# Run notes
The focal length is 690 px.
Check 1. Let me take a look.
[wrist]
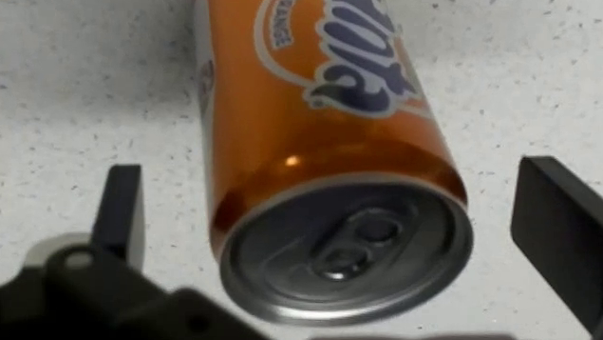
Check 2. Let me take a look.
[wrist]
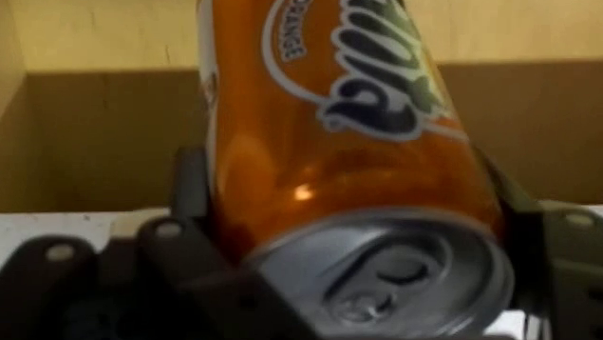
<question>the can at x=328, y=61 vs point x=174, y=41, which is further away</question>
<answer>Looking at the can at x=328, y=61 and point x=174, y=41, the one further back is point x=174, y=41.</answer>
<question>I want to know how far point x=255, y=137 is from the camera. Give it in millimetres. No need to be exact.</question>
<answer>Looking through the camera, point x=255, y=137 is about 140 mm away.</answer>
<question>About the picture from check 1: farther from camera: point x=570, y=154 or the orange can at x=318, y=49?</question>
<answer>Out of point x=570, y=154 and the orange can at x=318, y=49, the one further from the camera is point x=570, y=154.</answer>
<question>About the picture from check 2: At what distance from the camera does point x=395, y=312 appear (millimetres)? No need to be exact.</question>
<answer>Relative to the camera, point x=395, y=312 sits at a depth of 147 mm.</answer>
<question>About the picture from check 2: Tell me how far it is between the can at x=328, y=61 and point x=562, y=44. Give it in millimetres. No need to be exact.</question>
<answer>The estimated distance from point x=562, y=44 to the can at x=328, y=61 is 247 mm.</answer>
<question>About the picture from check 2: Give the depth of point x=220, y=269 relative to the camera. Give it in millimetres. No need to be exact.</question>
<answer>Point x=220, y=269 sits 108 mm from the camera.</answer>
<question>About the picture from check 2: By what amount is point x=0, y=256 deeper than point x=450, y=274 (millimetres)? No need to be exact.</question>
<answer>Taking point x=450, y=274 as the reference, point x=0, y=256 is farther away by 89 mm.</answer>
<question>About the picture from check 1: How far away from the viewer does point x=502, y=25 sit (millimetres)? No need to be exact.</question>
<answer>Point x=502, y=25 is at a depth of 248 mm.</answer>
